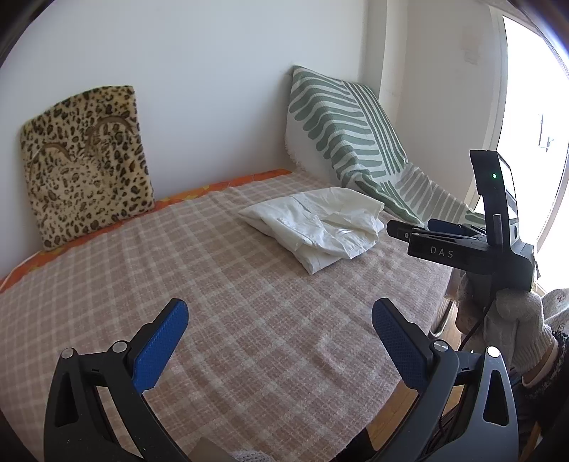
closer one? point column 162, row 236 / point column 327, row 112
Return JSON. {"value": "point column 162, row 236"}
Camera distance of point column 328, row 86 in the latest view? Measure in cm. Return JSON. {"value_cm": 68.5}
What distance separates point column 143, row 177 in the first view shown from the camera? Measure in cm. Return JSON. {"value_cm": 45.8}
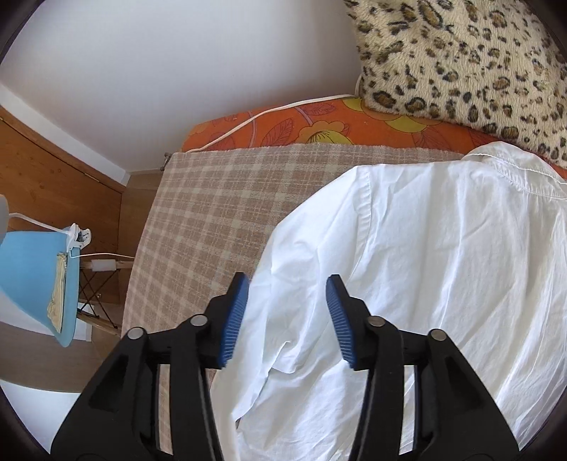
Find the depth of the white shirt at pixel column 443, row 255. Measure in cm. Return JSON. {"value_cm": 14.0}
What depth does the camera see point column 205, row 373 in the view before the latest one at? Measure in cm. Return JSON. {"value_cm": 20.9}
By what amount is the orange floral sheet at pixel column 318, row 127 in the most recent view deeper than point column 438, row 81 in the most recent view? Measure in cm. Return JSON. {"value_cm": 10.3}
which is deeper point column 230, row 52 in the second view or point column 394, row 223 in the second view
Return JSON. {"value": "point column 230, row 52 in the second view"}
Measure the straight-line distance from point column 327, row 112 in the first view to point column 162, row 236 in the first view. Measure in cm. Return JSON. {"value_cm": 64.0}
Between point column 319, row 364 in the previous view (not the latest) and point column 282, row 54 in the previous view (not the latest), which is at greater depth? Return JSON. {"value": "point column 282, row 54 in the previous view (not the latest)"}
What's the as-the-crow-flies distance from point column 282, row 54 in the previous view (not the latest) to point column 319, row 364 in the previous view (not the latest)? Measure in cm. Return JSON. {"value_cm": 89.3}
